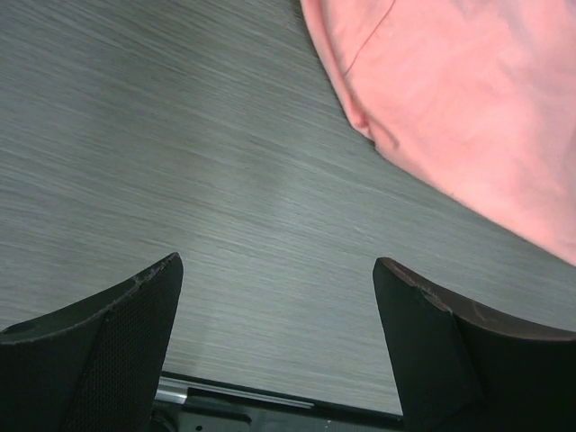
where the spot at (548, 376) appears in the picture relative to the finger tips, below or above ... below
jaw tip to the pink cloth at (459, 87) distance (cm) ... 25.8
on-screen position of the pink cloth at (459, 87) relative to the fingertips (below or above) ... above
